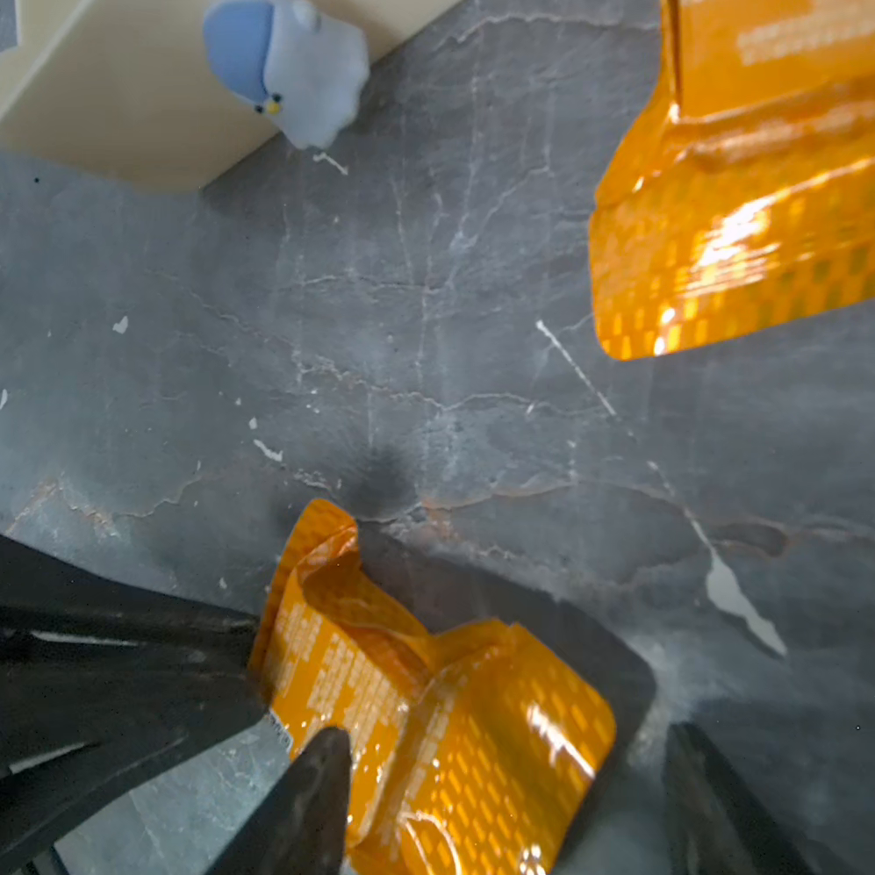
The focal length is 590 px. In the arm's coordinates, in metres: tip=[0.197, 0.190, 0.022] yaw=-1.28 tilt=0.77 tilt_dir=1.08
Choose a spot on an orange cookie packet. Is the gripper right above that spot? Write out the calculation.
Orange cookie packet: pixel (483, 734)
Going straight down, the gripper lands at: (542, 722)
Gap right in the image ≈ -0.009 m
Gap up in the image ≈ -0.002 m
Image right, in the arm's axes = (cos(yaw), sin(yaw)) = (cos(-1.28), sin(-1.28)) = (0.287, -0.958)
Image up, in the arm's axes = (-sin(yaw), cos(yaw)) = (0.958, 0.287)
Move = gap right * image right + gap up * image up = -0.009 * (0.287, -0.958) + (-0.002) * (0.958, 0.287) = (-0.004, 0.008) m
Goal = tip + move = (0.197, 0.190) + (-0.004, 0.008) = (0.193, 0.198) m
Length of the move = sqrt((-0.004)^2 + 0.008^2) = 0.009 m
Lined up (within 0.02 m)? 0.009 < 0.02, so yes
